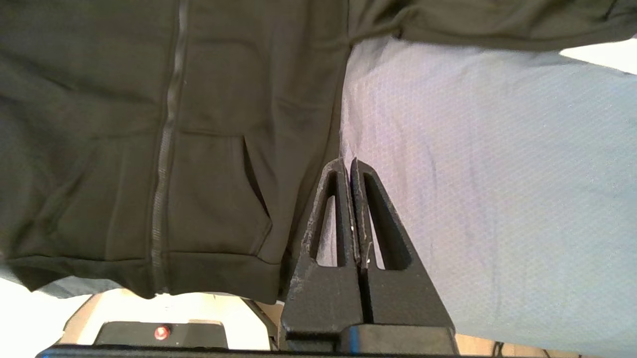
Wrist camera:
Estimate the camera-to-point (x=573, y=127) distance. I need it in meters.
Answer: approx. 0.440 m
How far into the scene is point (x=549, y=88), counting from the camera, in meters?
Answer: approx. 0.454 m
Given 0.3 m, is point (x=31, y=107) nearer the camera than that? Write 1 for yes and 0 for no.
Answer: 0
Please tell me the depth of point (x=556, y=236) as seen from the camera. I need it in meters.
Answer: approx. 0.406 m
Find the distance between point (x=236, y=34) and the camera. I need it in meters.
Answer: approx. 0.462 m
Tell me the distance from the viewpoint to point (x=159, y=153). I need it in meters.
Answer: approx. 0.432 m
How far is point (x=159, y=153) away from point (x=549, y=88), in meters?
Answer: approx. 0.553 m
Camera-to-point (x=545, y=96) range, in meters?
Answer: approx. 0.451 m
